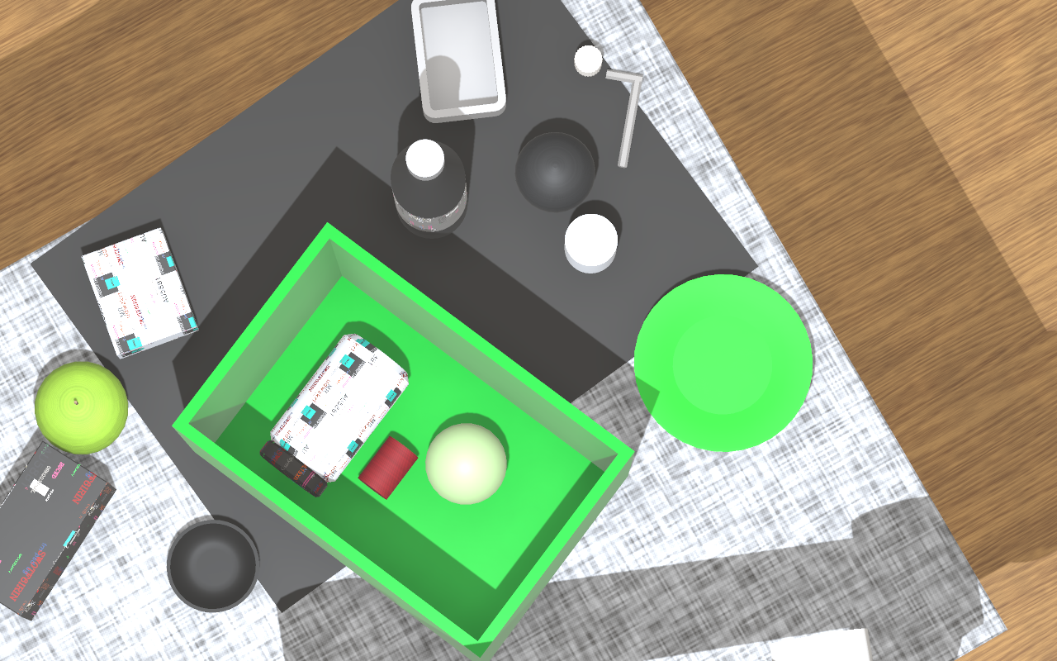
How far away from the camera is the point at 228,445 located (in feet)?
11.226

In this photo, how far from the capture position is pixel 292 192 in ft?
11.321

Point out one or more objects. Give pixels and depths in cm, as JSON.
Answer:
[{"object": "box", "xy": [45, 525], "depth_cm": 334.9}, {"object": "bowl", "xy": [212, 566], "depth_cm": 340.8}]

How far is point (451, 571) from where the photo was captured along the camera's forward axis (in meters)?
3.409

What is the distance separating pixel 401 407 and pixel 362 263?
232 mm

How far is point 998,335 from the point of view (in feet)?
14.064

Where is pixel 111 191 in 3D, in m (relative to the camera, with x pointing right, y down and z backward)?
(-0.436, -0.145, -4.305)

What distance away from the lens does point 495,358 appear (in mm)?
3212

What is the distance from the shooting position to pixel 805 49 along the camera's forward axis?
4323mm

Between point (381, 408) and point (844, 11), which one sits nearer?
point (381, 408)

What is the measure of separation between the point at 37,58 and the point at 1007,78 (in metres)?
1.016

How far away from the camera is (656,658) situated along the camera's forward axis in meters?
3.404

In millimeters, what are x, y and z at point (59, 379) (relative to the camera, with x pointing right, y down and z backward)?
(-384, 40, -3369)

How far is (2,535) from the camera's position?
3.348 meters

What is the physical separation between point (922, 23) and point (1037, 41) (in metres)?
0.122

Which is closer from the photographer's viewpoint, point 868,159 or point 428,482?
point 428,482

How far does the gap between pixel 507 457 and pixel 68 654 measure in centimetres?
39.8

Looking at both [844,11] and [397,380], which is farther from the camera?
[844,11]
